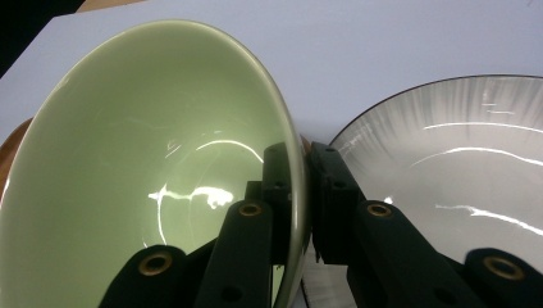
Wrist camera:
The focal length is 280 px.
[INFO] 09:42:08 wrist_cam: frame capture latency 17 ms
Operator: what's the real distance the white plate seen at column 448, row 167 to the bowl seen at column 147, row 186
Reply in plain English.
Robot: It comes to 17.7 centimetres.
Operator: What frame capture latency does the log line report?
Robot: 17 ms
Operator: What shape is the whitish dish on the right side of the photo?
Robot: Round
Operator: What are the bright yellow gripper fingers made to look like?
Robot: The gripper fingers are black, not bright yellow.
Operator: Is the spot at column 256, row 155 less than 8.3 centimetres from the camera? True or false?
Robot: False.
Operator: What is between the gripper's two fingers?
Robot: The green bowl's rim
